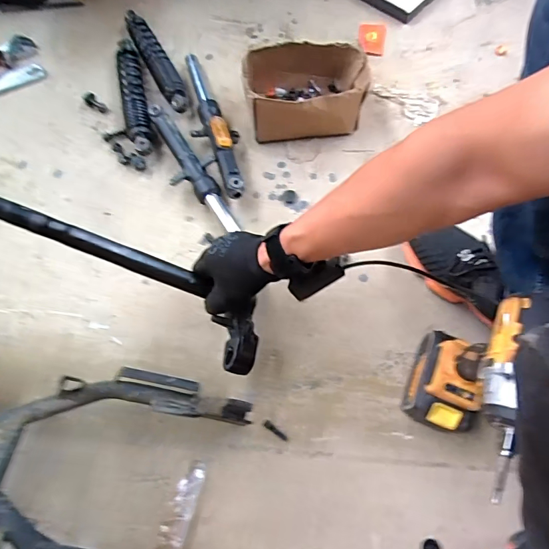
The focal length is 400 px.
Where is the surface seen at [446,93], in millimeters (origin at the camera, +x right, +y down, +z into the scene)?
(335, -353, 791)

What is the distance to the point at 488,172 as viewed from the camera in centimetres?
29.2

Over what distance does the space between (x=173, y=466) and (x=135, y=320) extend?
0.720 feet

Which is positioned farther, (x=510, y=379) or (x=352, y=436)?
(x=352, y=436)

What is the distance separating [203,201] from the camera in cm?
69.2

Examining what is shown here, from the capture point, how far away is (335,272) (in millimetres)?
467

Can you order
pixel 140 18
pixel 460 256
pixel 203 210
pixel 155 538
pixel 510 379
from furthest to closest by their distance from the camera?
pixel 140 18 > pixel 203 210 > pixel 460 256 > pixel 155 538 > pixel 510 379

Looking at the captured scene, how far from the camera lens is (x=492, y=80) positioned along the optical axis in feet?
2.629

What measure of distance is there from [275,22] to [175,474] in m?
0.895

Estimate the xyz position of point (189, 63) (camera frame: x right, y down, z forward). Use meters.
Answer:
(-0.170, -0.419, 0.807)

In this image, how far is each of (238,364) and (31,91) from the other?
72.5 cm

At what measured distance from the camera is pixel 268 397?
1.897ft

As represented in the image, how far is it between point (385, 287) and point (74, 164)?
1.963ft

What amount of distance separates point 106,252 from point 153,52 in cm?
53.2

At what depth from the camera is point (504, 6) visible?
35.27 inches

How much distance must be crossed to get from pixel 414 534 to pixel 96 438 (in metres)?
0.438

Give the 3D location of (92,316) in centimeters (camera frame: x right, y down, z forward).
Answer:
(-28.6, 6.5, 63.4)

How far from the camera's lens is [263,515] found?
0.517 meters

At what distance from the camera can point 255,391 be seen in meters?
0.580

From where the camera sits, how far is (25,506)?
524mm

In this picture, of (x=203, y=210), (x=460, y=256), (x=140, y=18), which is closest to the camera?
(x=460, y=256)

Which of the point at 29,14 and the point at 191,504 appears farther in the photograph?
the point at 29,14

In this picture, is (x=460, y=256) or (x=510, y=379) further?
(x=460, y=256)
